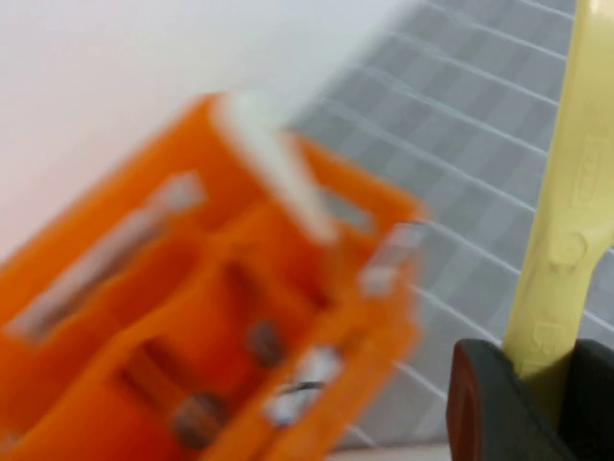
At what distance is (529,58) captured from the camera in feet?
1.59

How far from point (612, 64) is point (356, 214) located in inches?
12.99

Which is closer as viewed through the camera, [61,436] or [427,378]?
[61,436]

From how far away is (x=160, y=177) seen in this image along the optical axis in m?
0.33

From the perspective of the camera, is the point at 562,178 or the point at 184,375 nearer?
the point at 562,178

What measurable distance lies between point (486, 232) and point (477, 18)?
22.7 centimetres

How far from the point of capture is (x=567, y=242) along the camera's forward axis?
0.329 ft

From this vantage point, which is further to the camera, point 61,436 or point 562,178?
point 61,436

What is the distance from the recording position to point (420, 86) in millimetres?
485

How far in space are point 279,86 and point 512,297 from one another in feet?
0.73

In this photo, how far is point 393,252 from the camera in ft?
0.90

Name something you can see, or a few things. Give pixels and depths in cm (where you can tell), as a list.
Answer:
- holder (222, 318): 34.0 cm
- white knife (279, 163)

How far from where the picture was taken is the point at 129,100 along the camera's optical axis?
34.1 centimetres

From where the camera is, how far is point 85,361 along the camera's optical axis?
0.34 m

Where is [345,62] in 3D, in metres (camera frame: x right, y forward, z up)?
(0.036, 0.494, 0.149)

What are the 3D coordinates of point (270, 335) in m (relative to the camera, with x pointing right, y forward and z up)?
(-0.021, 0.365, -0.061)

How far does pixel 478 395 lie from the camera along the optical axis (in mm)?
88

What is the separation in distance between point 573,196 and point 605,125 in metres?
0.01
